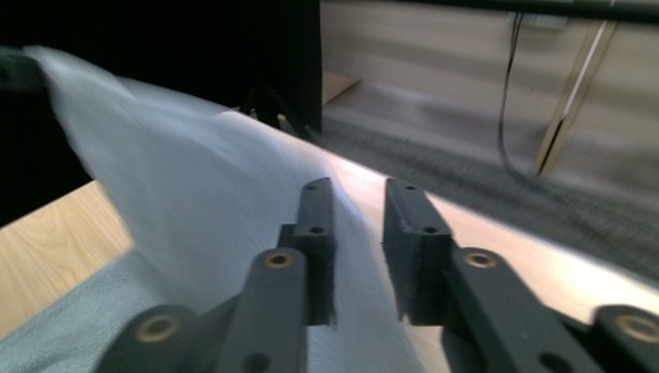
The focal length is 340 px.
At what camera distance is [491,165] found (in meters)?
1.46

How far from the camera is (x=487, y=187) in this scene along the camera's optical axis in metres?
1.37

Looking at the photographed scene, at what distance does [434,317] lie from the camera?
8.1cm

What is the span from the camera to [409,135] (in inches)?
65.95

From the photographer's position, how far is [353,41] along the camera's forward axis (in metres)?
1.51

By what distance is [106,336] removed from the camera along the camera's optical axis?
0.34 m

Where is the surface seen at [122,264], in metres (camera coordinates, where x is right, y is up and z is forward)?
(-0.247, -0.094, 0.401)

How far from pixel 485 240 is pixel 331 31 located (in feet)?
4.58

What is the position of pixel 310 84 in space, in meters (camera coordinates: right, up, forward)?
(-0.080, 0.429, 1.428)

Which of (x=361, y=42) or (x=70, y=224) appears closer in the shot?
(x=70, y=224)

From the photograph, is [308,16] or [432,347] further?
[308,16]

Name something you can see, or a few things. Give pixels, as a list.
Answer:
- towel (179,210)

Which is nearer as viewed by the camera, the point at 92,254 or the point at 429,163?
the point at 92,254

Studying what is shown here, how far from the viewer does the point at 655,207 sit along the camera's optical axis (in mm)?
1223

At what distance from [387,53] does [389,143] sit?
413mm

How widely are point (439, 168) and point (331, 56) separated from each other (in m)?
0.73

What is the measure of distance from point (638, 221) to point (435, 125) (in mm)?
882

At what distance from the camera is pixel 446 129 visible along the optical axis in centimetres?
168.6
